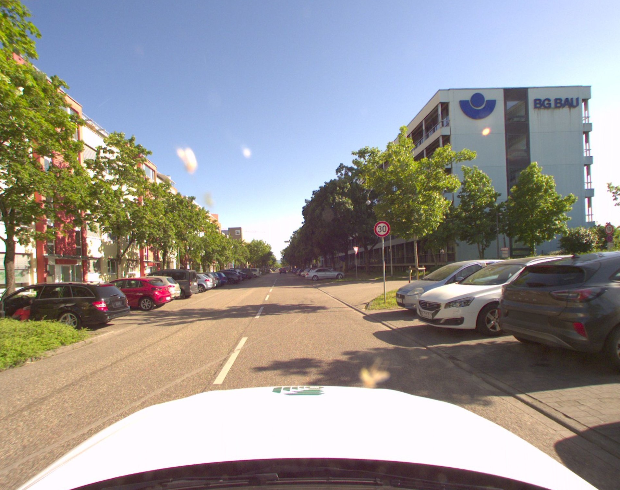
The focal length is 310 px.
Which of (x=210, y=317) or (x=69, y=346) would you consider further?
(x=210, y=317)

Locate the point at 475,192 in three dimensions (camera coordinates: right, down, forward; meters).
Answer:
(14.48, -4.44, 28.86)

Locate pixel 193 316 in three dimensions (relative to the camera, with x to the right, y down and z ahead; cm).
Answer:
(-428, 260, 1113)

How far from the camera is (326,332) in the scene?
7434mm

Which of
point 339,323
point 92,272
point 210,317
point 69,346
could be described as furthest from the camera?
point 92,272

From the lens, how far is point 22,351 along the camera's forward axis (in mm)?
5803

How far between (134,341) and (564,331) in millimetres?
8273

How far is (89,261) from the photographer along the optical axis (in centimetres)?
2747

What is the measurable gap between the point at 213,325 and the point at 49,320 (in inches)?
154

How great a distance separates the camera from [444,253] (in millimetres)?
34884

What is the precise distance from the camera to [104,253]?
29637 mm

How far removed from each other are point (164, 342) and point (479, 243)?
29.1 m

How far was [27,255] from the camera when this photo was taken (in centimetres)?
2056

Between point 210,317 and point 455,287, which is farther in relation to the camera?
point 210,317

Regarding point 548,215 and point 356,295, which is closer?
point 356,295

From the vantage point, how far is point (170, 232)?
3031 centimetres

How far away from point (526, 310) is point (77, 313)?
417 inches

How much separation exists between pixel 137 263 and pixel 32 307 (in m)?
30.6

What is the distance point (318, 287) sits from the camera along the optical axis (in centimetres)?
2480

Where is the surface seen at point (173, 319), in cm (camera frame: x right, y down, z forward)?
(-482, 258, 1070)

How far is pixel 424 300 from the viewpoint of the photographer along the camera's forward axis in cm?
732

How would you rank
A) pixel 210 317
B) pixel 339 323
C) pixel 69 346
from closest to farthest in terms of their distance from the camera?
pixel 69 346, pixel 339 323, pixel 210 317

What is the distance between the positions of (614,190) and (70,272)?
3804 centimetres
